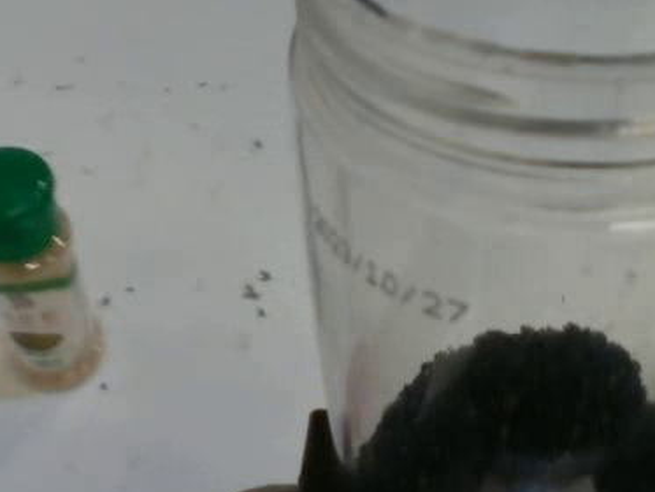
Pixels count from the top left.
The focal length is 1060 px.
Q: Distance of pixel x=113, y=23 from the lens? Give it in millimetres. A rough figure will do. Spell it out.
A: five hundred eighty-two millimetres
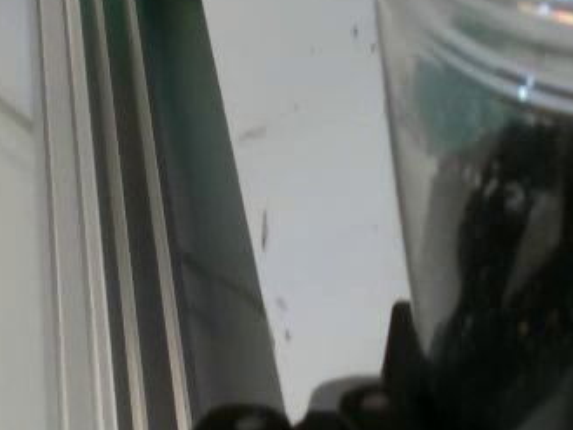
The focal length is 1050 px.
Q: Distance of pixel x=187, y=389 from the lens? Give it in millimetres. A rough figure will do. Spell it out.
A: five hundred eighty-six millimetres
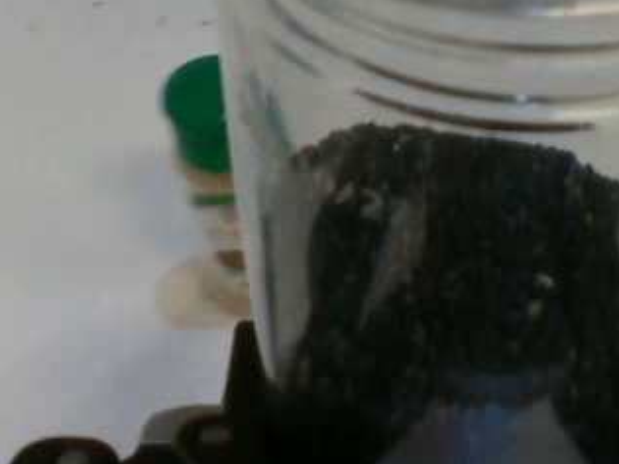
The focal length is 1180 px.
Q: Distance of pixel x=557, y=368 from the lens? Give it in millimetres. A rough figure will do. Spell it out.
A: one hundred thirty-two millimetres
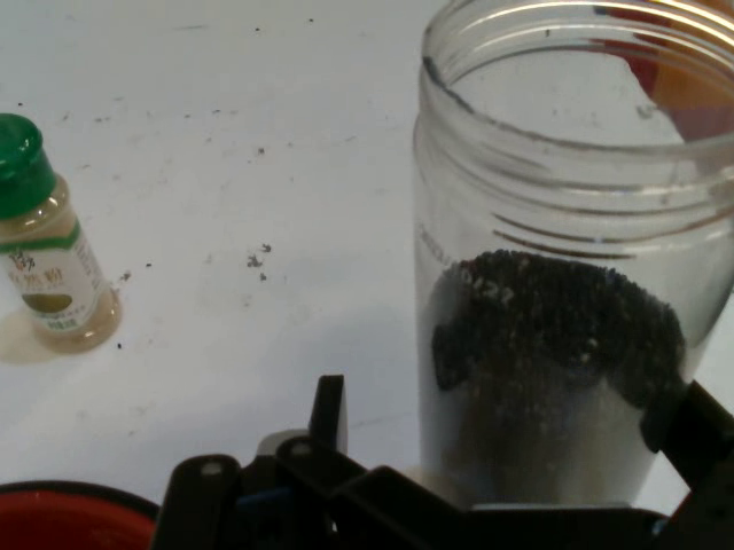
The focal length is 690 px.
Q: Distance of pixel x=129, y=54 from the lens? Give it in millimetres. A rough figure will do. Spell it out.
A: four hundred ninety-eight millimetres
